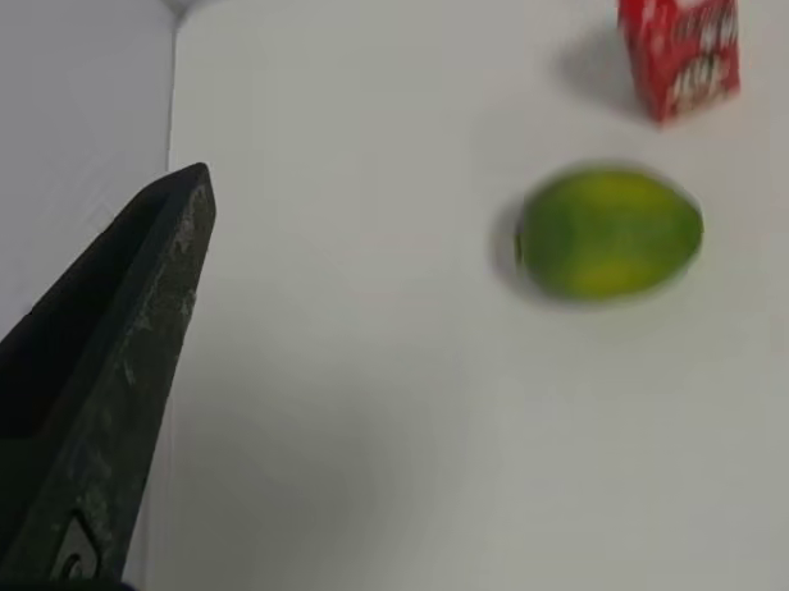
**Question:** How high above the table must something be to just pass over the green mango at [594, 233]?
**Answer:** Approximately 6.3 cm.

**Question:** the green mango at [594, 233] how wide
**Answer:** Approximately 8.3 cm.

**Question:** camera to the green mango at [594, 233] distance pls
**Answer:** Approximately 36.5 cm.

